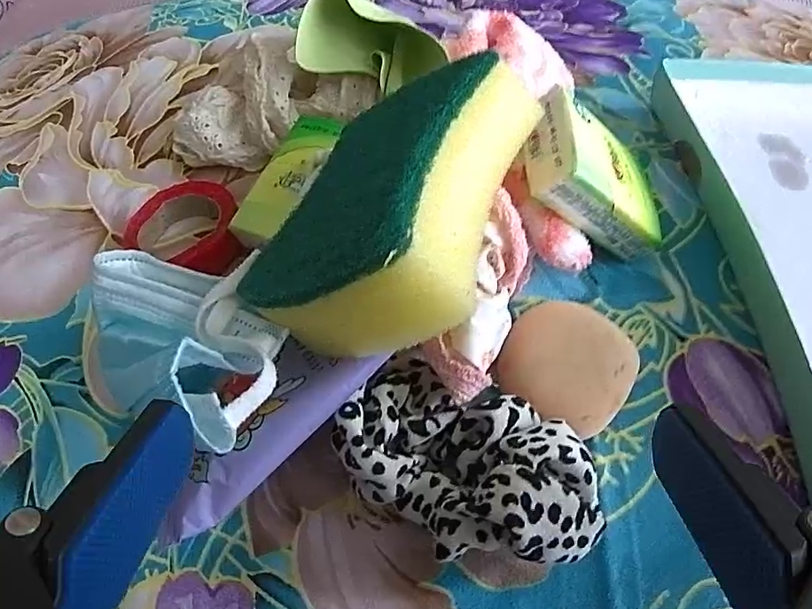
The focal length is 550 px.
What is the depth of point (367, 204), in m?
0.140
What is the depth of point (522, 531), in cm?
11.8
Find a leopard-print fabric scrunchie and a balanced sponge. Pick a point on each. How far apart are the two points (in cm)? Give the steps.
Leopard-print fabric scrunchie: pixel (400, 430), depth ≈ 15.6 cm
Balanced sponge: pixel (370, 266), depth ≈ 12.2 cm
Difference across the image ≈ 5.0 cm
Depth difference = 15.6 - 12.2 = 3.4 cm
Total distance = sqrt(difference across the image^2 + depth difference^2) = sqrt(5.0^2 + 3.4^2) = 6.0 cm
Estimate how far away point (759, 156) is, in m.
0.248
